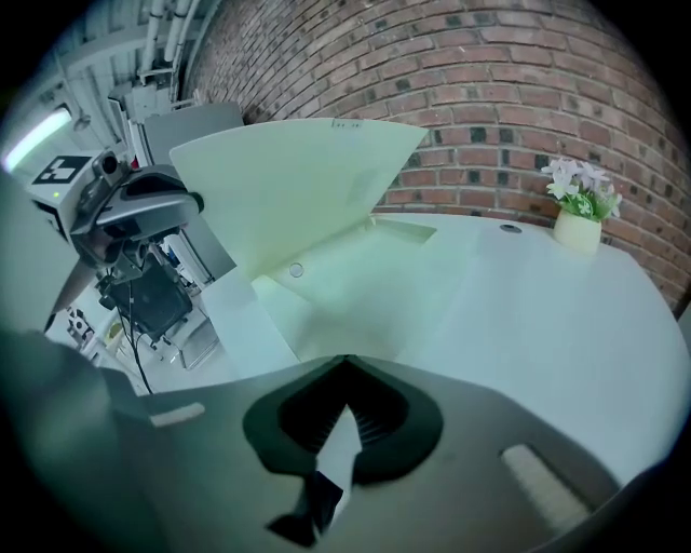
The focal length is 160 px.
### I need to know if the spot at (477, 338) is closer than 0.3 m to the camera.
yes

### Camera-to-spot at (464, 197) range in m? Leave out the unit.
0.39

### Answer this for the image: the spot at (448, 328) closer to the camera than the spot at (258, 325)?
yes

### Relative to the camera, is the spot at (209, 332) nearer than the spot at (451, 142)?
no

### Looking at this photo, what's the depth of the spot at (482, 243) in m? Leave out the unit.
0.28

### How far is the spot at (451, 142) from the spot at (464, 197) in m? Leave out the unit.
0.16

